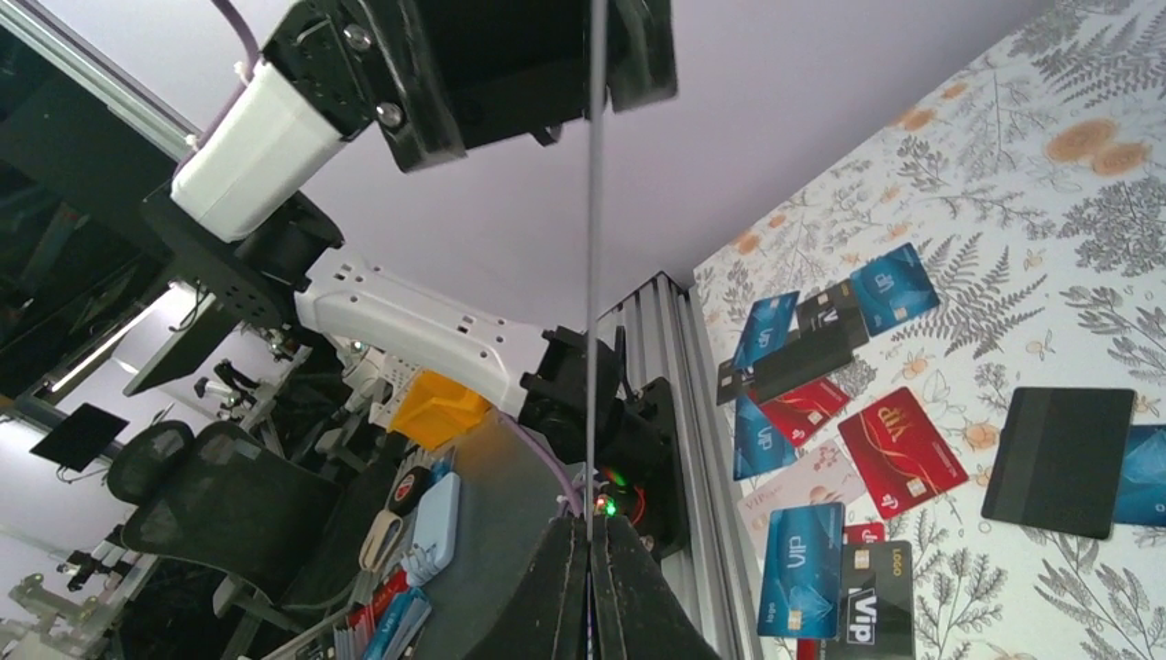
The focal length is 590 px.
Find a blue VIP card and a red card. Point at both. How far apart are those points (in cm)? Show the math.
Blue VIP card: at (803, 546), depth ≈ 38.1 cm
Red card: at (905, 459), depth ≈ 36.8 cm
Gap across the image ≈ 8.4 cm
Depth gap = 38.1 - 36.8 = 1.3 cm
Distance = √(gap across the image² + depth gap²) = √(8.4² + 1.3²) = 8.5 cm
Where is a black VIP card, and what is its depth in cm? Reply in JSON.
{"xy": [1051, 494], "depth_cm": 29.8}
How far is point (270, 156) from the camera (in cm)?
34.4
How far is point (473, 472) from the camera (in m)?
0.805
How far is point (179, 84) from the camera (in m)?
0.665
